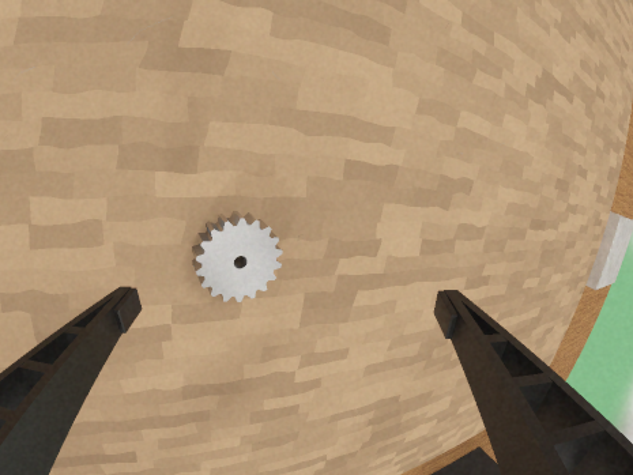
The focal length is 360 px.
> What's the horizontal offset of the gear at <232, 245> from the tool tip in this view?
Left: 0.9 inches
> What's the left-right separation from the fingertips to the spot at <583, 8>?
Right: 10.0 inches
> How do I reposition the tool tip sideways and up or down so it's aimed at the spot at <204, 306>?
Left: 1.6 inches and down: 1.0 inches
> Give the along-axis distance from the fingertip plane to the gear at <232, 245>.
1.2 inches
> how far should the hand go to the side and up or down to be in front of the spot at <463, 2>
Right: 3.7 inches and up: 4.9 inches
